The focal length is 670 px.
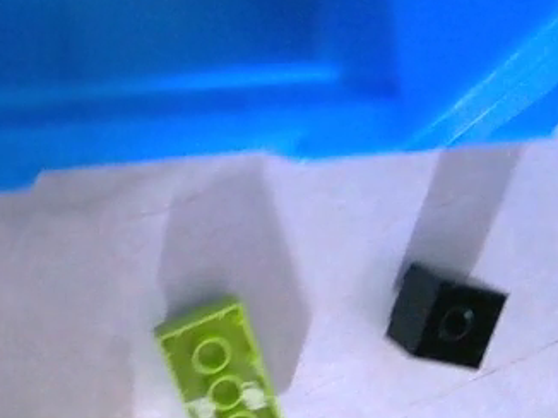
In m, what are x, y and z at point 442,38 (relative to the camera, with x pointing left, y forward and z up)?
(-0.039, 0.169, 0.041)

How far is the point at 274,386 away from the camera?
25.9 cm

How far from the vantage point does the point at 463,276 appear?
27.8 cm

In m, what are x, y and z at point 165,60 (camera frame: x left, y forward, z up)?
(0.037, 0.213, 0.047)

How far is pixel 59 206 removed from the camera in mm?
214

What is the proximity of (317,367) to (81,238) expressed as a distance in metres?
0.10

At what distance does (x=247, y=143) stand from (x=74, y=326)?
9.9 cm

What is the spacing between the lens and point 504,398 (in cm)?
30.1

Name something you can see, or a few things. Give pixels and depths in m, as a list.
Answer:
- black cube (447, 316): 0.252 m
- lime brick (223, 389): 0.240 m

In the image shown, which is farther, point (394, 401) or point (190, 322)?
point (394, 401)

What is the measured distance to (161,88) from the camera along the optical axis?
0.684ft

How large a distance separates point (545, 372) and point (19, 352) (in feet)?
0.73

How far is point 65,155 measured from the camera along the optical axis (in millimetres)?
160

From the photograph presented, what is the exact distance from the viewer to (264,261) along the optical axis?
24.5cm

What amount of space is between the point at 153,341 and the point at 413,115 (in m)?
0.12

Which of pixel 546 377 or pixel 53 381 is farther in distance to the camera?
pixel 546 377

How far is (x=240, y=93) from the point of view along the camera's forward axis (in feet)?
0.66

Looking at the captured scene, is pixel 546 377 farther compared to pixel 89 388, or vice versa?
pixel 546 377
